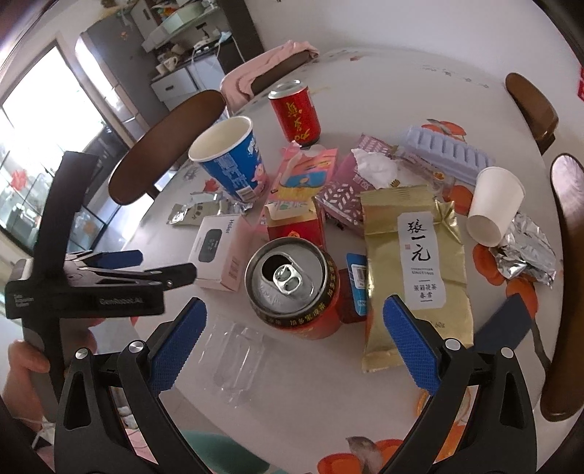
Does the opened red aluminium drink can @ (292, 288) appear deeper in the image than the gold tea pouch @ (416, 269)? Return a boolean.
false
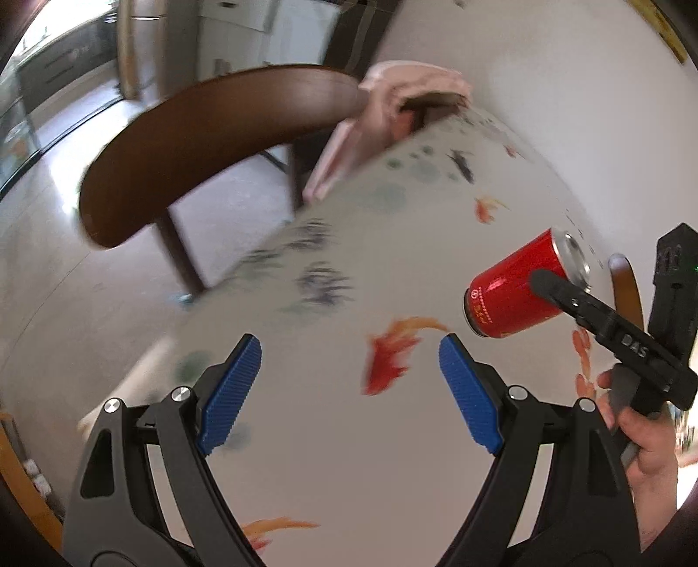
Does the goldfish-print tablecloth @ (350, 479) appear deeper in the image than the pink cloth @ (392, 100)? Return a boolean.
false
